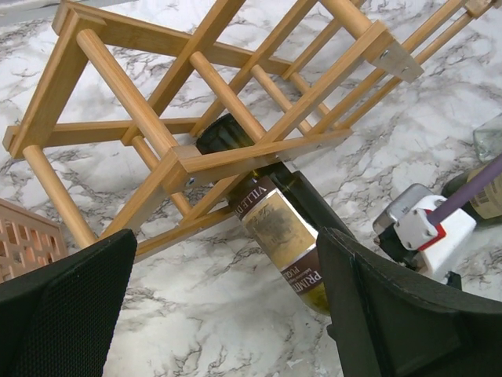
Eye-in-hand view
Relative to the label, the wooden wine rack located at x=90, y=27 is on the left in the image.
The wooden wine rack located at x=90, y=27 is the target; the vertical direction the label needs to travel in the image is up.
